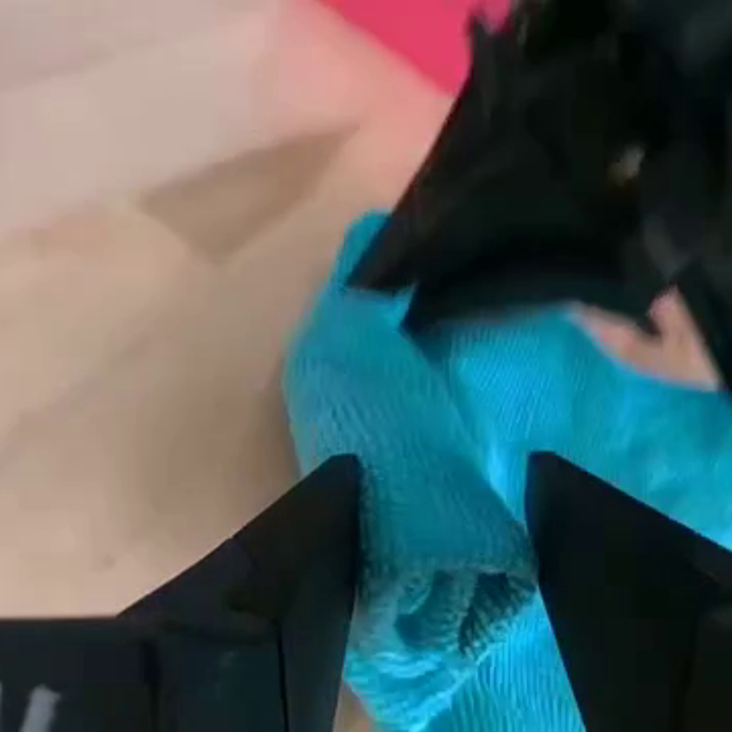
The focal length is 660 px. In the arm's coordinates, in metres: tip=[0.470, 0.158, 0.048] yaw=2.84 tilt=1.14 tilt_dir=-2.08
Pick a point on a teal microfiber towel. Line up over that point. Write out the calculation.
Teal microfiber towel: at (454, 667)
Spot straight below the gripper: (452, 479)
Offset right in the picture ≈ 0.011 m
Offset up in the picture ≈ -0.023 m
Picture right, in the arm's axes = (cos(yaw), sin(yaw)) = (cos(2.84), sin(2.84)) = (-0.955, 0.297)
Picture up, in the arm's axes = (-sin(yaw), cos(yaw)) = (-0.297, -0.955)
Move = offset right × picture right + offset up × picture up = 0.011 × (-0.955, 0.297) + (-0.023) × (-0.297, -0.955) = (-0.004, 0.025) m
Target = tip + move = (0.470, 0.158) + (-0.004, 0.025) = (0.466, 0.183) m
Length of the move = √((-0.004)² + 0.025²) = 0.025 m
Lined up already (within 0.02 m)? 0.025 ≥ 0.02, so no
